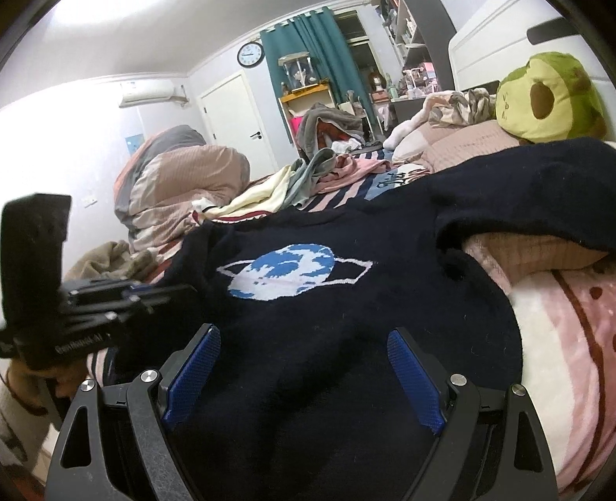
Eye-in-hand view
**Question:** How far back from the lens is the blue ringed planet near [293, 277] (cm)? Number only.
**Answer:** 29

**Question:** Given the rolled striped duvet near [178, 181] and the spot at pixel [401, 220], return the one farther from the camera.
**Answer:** rolled striped duvet near [178, 181]

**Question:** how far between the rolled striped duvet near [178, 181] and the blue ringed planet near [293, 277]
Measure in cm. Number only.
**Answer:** 73

